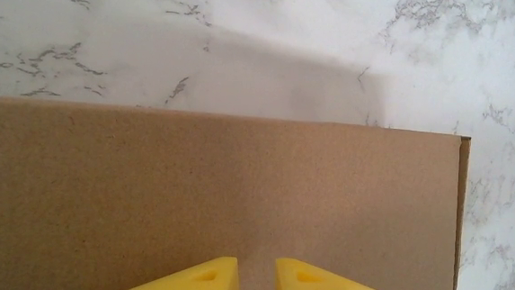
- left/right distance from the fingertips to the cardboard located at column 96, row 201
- 3.9 centimeters to the left
